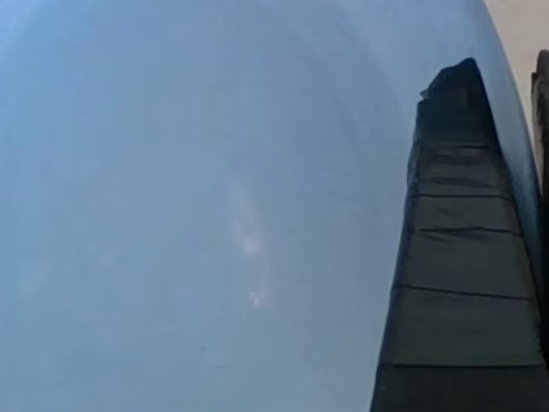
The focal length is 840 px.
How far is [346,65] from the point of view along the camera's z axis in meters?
0.156

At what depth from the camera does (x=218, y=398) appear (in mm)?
181

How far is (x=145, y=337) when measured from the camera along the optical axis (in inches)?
7.50

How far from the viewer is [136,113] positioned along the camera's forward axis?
0.187 meters

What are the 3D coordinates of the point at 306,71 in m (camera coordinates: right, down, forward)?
(0.006, -0.026, 0.162)

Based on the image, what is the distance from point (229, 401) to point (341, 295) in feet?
0.115

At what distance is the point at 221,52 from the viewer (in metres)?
0.174

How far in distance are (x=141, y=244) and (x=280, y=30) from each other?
0.186 feet

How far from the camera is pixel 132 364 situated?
0.632 ft

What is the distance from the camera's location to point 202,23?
17.6 cm

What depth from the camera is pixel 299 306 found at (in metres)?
0.169

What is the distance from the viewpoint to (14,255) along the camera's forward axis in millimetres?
209

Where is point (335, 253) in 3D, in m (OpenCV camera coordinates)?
(0.012, 0.009, 0.163)

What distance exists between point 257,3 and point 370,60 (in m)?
0.029

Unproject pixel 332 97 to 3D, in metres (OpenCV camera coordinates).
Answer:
(0.011, -0.021, 0.160)
